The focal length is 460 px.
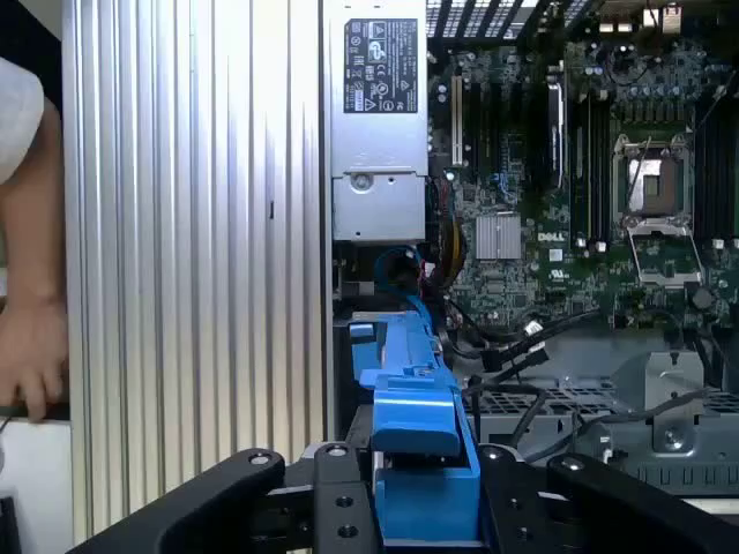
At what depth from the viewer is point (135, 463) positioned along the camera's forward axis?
48.7 cm

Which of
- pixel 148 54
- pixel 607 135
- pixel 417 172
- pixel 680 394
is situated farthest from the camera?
pixel 148 54

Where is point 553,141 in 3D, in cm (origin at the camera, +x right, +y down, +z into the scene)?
(15.3, -11.7, 37.9)

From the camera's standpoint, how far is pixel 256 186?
47.7 cm

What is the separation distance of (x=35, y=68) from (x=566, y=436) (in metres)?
0.669

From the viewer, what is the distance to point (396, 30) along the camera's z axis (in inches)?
12.07

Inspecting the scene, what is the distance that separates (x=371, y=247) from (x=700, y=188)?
1.099 feet

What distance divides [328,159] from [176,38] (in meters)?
0.298

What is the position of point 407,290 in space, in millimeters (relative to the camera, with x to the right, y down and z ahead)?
(31, 7, 382)

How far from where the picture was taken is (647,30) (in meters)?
0.428

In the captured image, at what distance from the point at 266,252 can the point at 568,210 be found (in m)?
0.310

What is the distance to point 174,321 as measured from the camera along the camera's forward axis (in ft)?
1.578

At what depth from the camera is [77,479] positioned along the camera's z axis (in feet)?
1.607

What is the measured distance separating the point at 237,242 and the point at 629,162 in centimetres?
40.5

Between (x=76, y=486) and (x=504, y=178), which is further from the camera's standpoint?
(x=76, y=486)

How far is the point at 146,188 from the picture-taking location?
477 millimetres

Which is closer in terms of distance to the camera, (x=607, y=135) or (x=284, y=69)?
(x=607, y=135)

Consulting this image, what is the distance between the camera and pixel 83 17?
1.546 feet

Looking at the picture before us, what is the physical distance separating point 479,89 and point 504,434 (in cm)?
32.4

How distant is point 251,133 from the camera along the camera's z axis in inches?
18.73

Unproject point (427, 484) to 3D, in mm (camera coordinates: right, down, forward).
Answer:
(13, 47, 105)

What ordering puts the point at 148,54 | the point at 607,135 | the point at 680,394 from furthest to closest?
the point at 148,54 > the point at 607,135 > the point at 680,394
